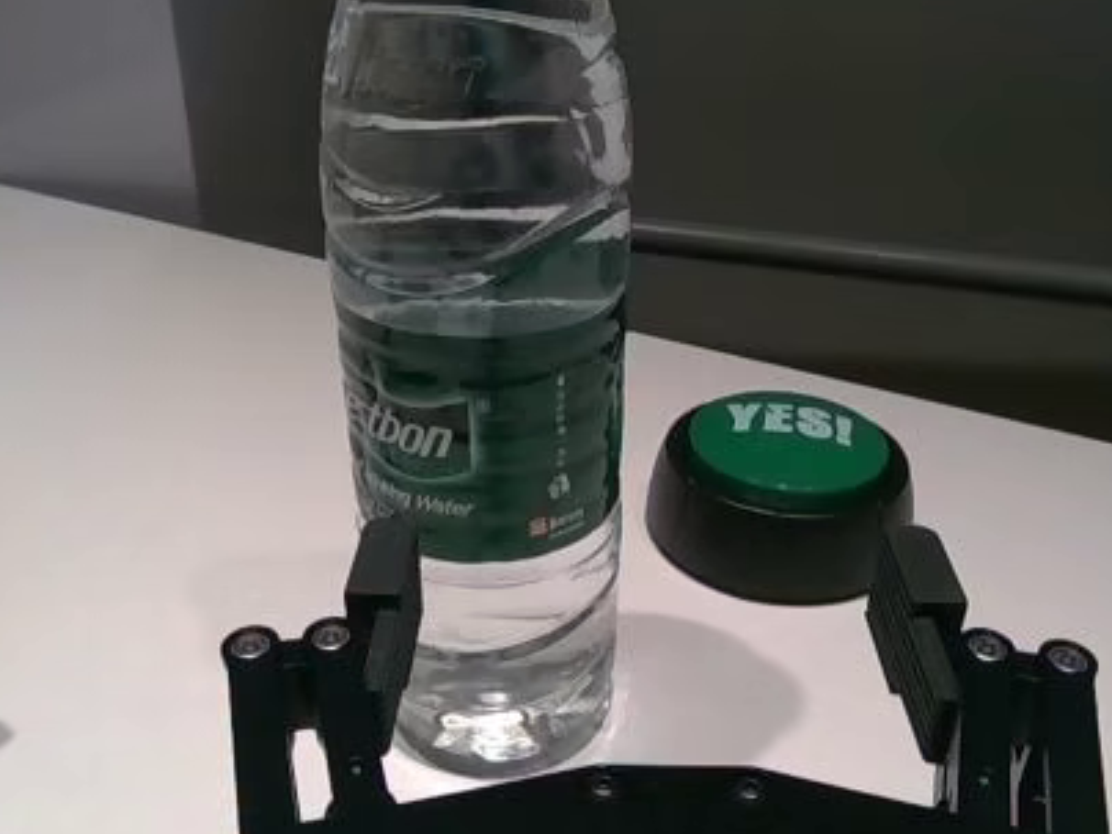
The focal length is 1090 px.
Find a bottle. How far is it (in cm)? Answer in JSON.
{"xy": [474, 111], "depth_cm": 19.2}
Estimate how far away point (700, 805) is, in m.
0.11
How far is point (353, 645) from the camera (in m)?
0.15
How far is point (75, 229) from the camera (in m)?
0.62
